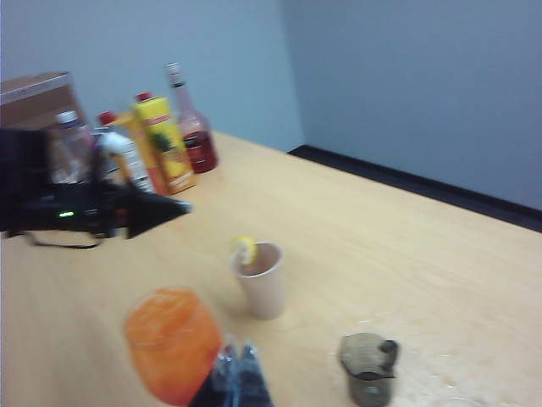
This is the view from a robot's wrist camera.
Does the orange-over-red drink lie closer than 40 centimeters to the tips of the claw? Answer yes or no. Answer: yes
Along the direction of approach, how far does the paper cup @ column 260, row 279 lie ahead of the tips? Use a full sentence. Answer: The axial distance from the jaws to the paper cup @ column 260, row 279 is 31.9 centimeters.
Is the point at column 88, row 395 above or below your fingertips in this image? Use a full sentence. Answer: The point at column 88, row 395 appears below the fingertips in the image.
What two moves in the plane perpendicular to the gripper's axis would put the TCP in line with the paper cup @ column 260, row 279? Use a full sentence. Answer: The sideways and vertical offset from the gripper's axis to the paper cup @ column 260, row 279 is 1.8 centimeters to the left and 27.2 centimeters down.
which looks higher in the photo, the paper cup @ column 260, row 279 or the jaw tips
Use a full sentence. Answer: In the photo, the paper cup @ column 260, row 279 appears higher than the jaw tips.
